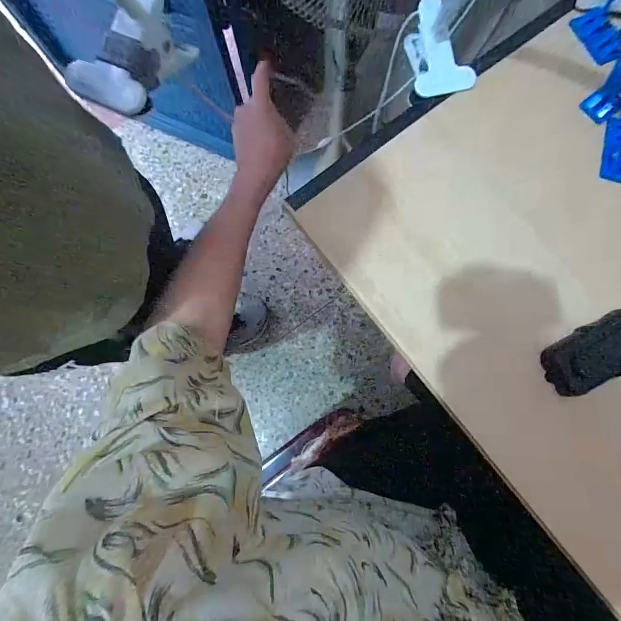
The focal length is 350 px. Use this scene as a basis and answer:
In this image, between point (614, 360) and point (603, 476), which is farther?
point (603, 476)

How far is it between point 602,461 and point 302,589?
14.93 inches

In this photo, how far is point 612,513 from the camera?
36.1cm

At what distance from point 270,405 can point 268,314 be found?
285 millimetres

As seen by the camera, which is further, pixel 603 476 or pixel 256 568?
pixel 603 476

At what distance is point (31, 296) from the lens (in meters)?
0.301

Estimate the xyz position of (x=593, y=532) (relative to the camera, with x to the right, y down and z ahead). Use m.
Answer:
(0.317, 0.248, 0.374)

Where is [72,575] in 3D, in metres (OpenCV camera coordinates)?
(-0.095, 0.106, 0.141)

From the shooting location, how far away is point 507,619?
0.304 m

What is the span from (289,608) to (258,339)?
95.8 cm

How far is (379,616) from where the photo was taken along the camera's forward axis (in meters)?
0.198

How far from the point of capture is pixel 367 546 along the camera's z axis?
251 millimetres

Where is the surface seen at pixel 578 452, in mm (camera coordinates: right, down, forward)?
(312, 166, 392)

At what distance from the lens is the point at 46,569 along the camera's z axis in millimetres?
138

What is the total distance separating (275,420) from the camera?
3.411 feet

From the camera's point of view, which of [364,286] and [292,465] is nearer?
[364,286]

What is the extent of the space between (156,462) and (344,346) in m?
0.930

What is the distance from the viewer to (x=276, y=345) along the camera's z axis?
1.107 metres

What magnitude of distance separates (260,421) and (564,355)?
868 millimetres

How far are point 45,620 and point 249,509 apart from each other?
10.0 cm

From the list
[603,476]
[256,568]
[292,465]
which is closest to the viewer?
[256,568]

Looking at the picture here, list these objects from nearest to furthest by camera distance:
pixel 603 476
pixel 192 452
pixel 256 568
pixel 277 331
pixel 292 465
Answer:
pixel 256 568 < pixel 192 452 < pixel 603 476 < pixel 292 465 < pixel 277 331

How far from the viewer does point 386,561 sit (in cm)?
25.2
